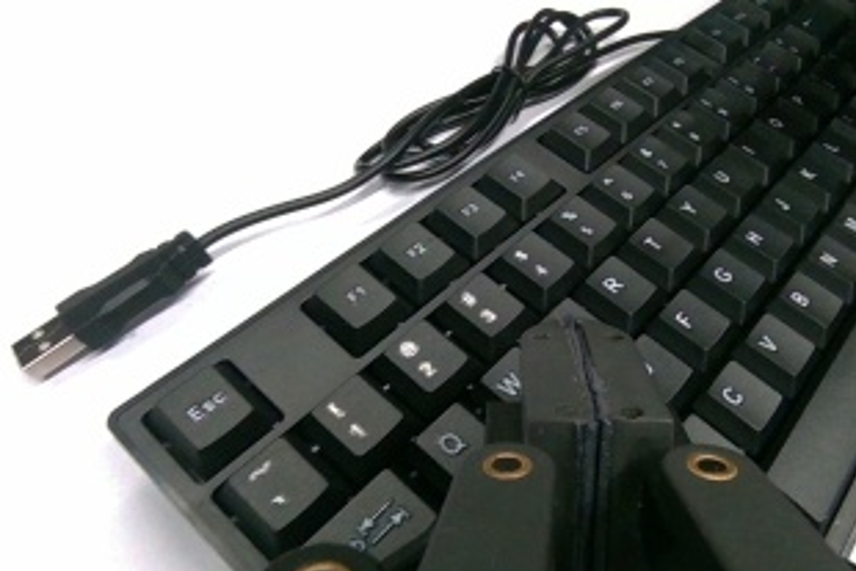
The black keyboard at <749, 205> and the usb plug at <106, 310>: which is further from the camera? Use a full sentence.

Of the black keyboard at <749, 205> and the usb plug at <106, 310>, the more distant from the viewpoint is the black keyboard.

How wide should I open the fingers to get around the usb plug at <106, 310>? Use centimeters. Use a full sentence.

To grasp the usb plug at <106, 310>, the gripper must open about 1.3 centimetres.

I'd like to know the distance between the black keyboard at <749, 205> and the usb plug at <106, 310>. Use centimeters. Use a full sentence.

A string stretched from the black keyboard at <749, 205> to the usb plug at <106, 310> would measure 17.1 centimetres.

